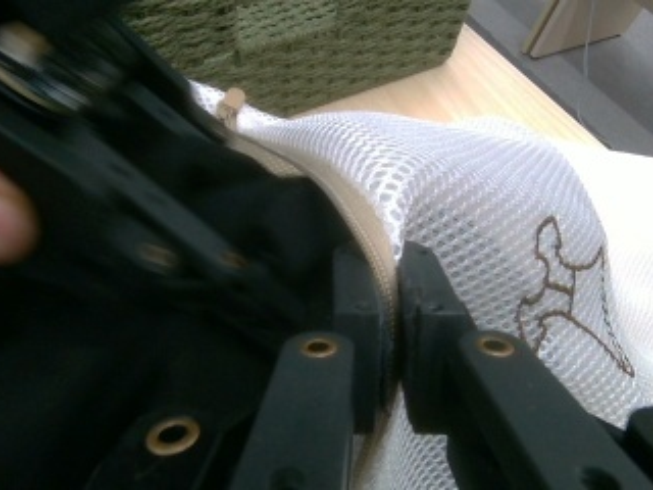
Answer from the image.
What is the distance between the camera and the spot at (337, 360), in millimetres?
Maybe 67 millimetres.

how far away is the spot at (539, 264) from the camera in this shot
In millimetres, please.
About 162 millimetres.

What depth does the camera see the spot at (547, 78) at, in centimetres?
Roughly 137.0 centimetres.

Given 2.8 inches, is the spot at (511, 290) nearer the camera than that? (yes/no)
no

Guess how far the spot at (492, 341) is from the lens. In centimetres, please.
The camera is 7.1 centimetres from the spot at (492, 341).

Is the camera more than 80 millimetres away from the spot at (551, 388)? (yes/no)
no

